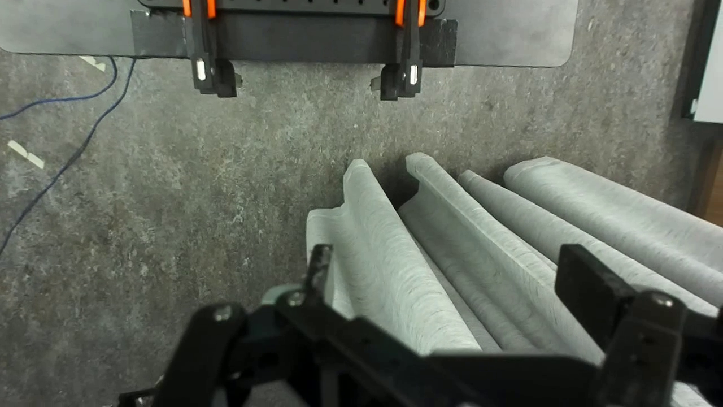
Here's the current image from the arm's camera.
Q: Does the camera see the surface at (x=346, y=48) at a greater distance than the surface at (x=486, y=124)?
A: No
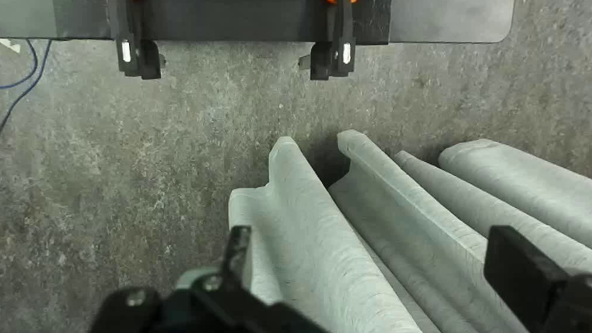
Q: Does the camera see the surface at (x=242, y=99) at a greater distance than the black table at (x=234, y=17)?
A: Yes
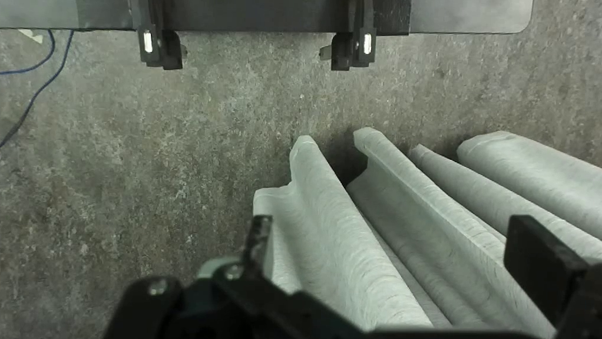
Q: Does the camera see the curtain at (x=338, y=243) at a greater distance than the surface at (x=164, y=81)?
A: No
